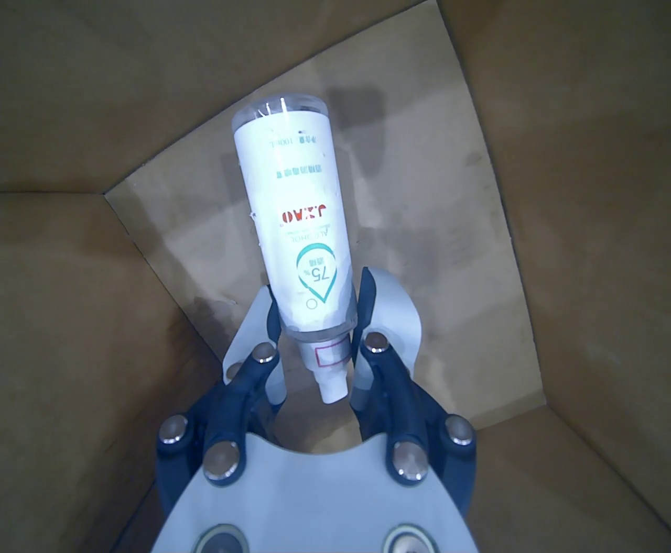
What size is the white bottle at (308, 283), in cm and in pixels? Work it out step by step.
Physical size: about 12.7 cm
Endpoints: (276, 96), (329, 402)
Apparent size = sqrt((329 - 276)^2 + (402 - 96)^2) = 311 px
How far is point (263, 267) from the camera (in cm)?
16.4
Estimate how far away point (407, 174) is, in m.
0.143
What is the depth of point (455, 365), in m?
0.183
